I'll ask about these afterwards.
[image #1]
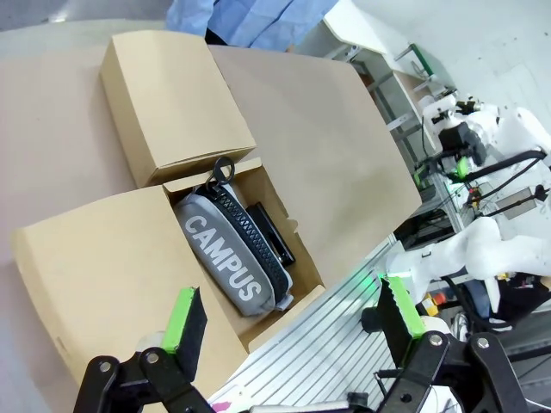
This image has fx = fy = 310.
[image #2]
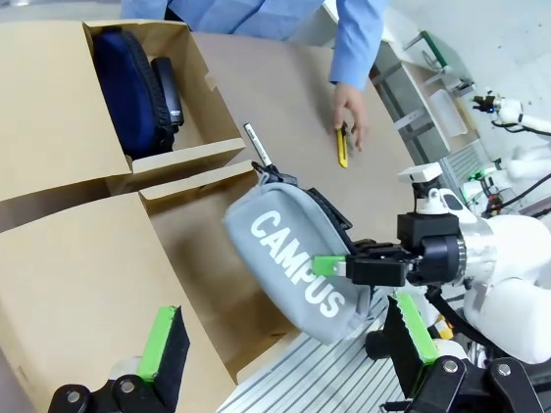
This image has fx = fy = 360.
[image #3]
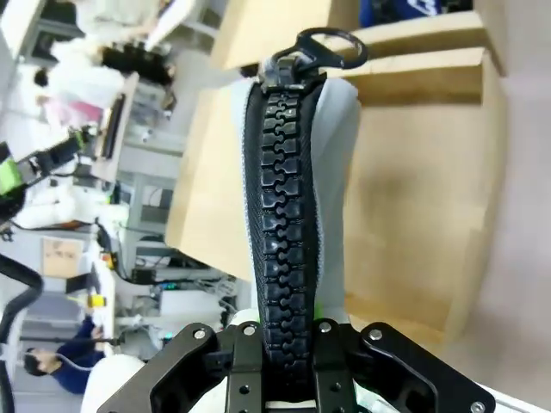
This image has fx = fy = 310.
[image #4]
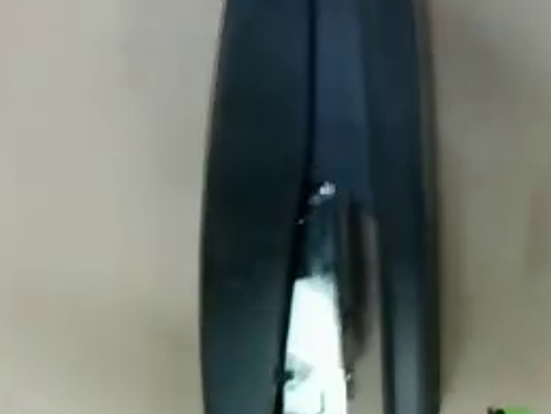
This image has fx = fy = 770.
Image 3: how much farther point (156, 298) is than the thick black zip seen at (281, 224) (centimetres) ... 175
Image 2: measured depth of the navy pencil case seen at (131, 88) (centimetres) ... 42
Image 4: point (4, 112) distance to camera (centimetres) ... 19
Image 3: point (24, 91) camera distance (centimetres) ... 372
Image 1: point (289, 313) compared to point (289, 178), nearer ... point (289, 313)
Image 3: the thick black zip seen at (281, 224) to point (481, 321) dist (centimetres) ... 25
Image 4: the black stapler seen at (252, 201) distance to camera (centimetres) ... 16
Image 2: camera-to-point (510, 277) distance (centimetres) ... 41
